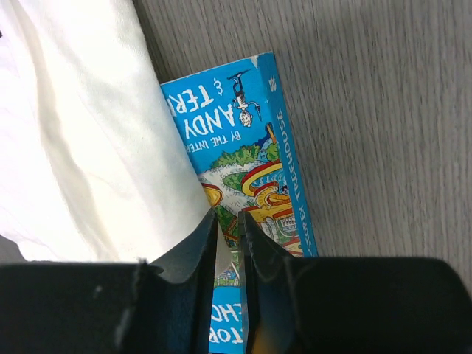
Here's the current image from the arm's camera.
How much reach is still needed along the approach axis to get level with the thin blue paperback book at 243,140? 1.9 cm
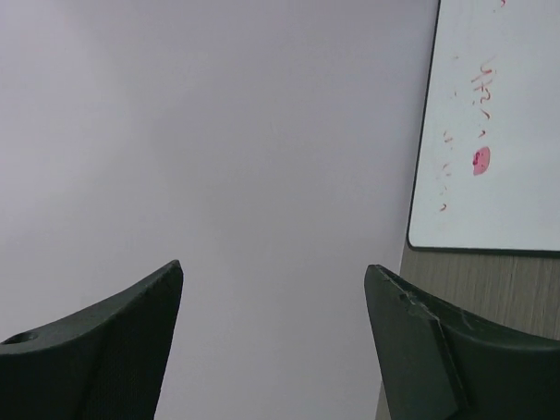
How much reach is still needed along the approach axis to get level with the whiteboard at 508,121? 20.7 cm
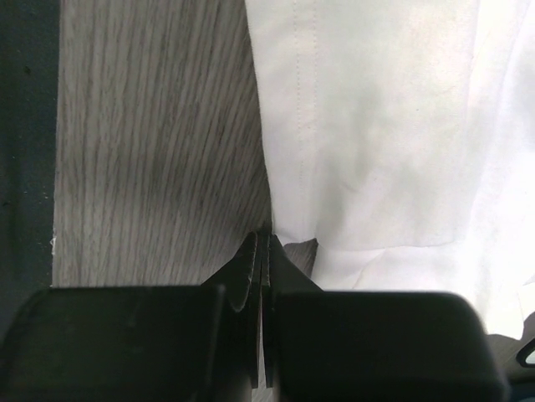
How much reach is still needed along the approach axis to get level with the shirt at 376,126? 2.2 cm
